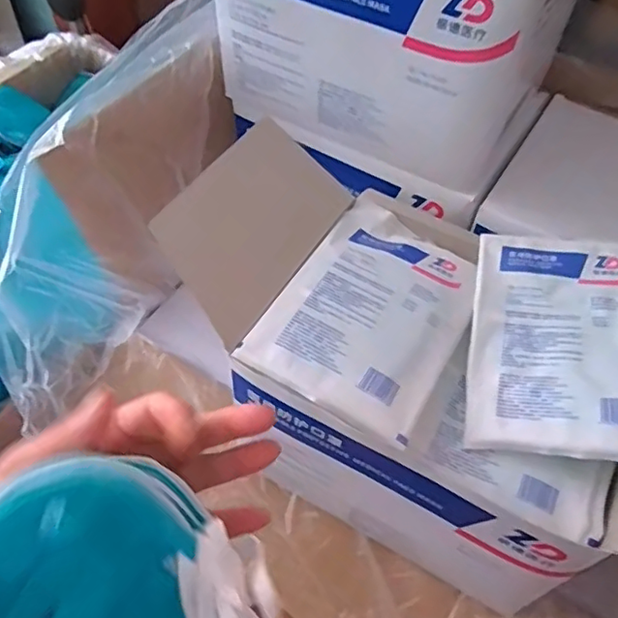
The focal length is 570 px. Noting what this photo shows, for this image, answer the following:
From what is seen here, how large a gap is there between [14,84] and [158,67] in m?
0.48

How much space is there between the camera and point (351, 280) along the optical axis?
424 mm

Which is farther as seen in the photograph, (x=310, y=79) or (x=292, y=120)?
(x=292, y=120)

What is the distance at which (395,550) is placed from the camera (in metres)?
0.48

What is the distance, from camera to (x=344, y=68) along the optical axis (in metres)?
0.47

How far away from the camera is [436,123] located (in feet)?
1.52

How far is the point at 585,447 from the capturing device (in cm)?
35.3

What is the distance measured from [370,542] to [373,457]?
0.541ft

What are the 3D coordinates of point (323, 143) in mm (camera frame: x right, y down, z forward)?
(14, -159, 557)

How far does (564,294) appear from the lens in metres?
0.42

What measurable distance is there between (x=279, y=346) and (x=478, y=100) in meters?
0.24

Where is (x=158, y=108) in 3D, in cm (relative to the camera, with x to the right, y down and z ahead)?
(-14.1, -18.8, 54.0)

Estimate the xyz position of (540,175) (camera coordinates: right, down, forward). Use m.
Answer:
(0.219, -0.125, 0.542)

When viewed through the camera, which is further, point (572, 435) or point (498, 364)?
point (498, 364)

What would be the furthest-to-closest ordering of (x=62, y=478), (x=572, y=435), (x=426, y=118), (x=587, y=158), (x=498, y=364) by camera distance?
(x=587, y=158)
(x=426, y=118)
(x=498, y=364)
(x=572, y=435)
(x=62, y=478)

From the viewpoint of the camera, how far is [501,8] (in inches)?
14.86

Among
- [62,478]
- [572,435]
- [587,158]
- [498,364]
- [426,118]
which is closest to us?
[62,478]

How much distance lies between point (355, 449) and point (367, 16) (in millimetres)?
315

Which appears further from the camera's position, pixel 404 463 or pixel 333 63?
pixel 333 63

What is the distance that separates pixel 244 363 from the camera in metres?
0.38

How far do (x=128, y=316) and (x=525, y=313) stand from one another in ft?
1.16

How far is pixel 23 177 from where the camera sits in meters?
0.45

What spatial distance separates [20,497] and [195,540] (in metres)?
0.07
